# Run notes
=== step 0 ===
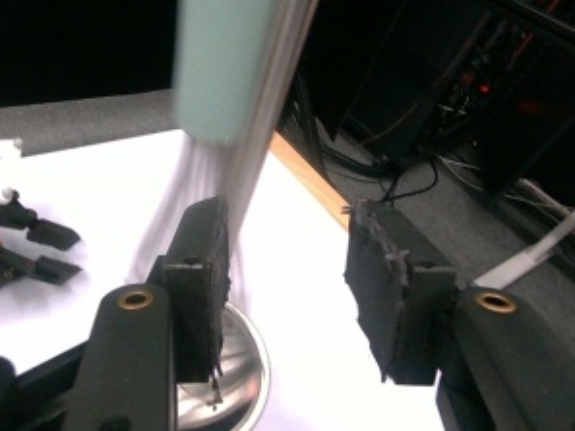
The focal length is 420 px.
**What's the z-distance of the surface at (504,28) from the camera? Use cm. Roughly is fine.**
Around 171 centimetres.

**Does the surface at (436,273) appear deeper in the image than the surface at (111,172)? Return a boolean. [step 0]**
False

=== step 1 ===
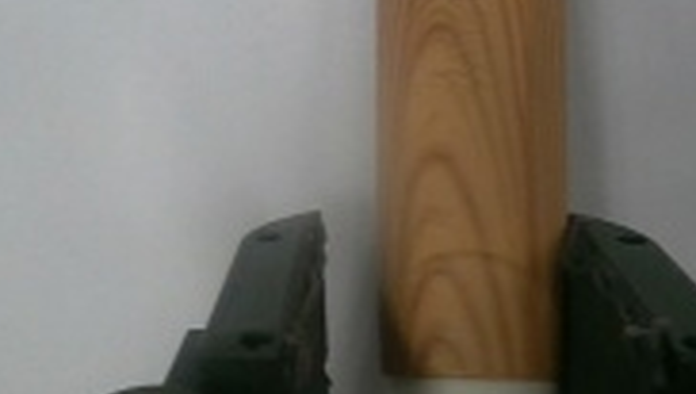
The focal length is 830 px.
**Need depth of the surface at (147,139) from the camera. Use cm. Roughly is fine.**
Around 12 centimetres.

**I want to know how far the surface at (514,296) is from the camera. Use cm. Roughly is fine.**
Around 9 centimetres.

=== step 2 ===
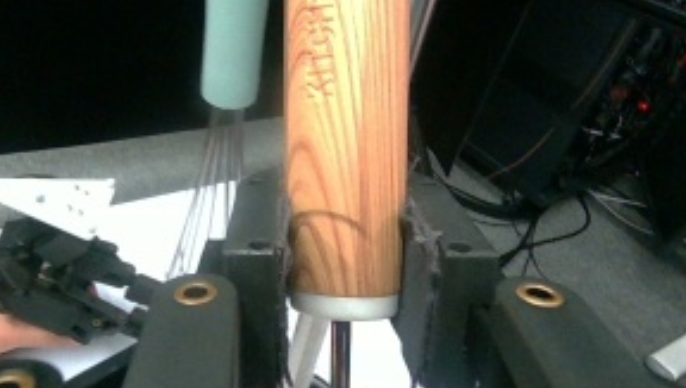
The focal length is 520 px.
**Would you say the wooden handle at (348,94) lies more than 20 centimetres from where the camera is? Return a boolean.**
False

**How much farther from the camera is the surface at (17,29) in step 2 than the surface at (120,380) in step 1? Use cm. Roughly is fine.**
100 centimetres.

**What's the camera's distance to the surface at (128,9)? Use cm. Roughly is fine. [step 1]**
Around 12 centimetres.

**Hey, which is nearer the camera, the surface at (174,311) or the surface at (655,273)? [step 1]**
The surface at (655,273).

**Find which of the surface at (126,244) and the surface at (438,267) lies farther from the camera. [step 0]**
The surface at (126,244).

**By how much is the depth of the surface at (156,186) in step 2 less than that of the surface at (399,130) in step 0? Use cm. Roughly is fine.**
25 centimetres.

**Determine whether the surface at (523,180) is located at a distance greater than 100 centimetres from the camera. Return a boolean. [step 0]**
True

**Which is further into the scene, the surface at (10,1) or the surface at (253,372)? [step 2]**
The surface at (10,1).

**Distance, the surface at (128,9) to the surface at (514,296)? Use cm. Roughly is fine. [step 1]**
Around 7 centimetres.

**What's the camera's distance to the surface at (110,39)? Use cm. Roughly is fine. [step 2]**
Around 126 centimetres.

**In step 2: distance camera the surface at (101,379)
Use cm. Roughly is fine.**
Around 6 centimetres.

